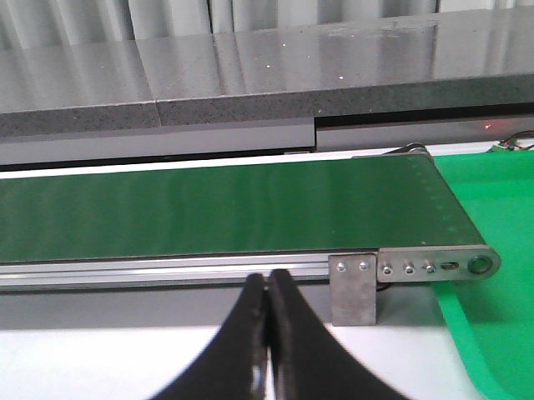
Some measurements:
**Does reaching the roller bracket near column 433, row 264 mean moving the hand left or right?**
Right.

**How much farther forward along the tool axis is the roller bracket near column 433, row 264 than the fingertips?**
Roughly 15.0 cm.

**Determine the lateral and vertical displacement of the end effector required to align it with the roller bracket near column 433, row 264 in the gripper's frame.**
11.5 cm right, 7.7 cm down.

